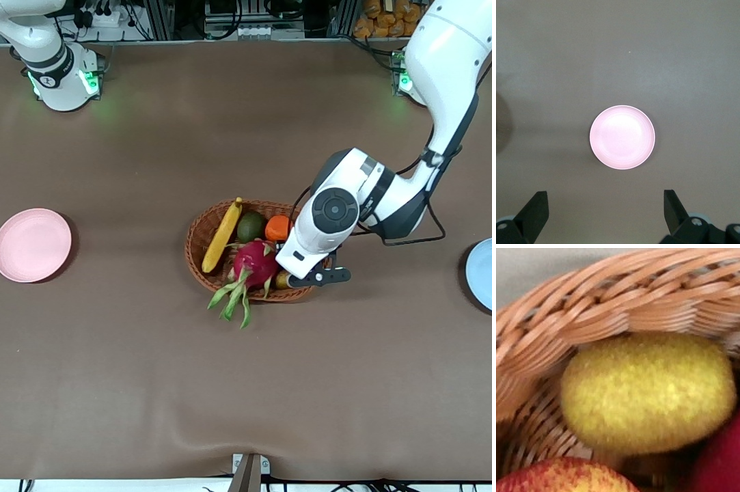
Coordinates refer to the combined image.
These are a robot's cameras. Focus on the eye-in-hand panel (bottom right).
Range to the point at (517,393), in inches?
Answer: 7.6 in.
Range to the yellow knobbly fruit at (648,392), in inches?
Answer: 6.3 in.
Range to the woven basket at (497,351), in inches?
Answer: 5.9 in.
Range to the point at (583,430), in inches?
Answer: 6.6 in.
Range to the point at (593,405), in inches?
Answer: 6.4 in.
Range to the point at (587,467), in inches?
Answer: 5.7 in.
